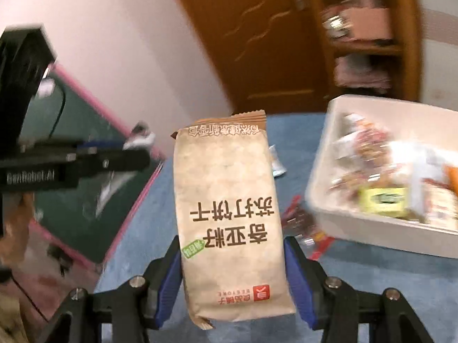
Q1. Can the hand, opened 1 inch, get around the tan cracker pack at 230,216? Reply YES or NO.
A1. NO.

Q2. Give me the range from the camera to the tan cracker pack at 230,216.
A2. Looks like 4.6 inches.

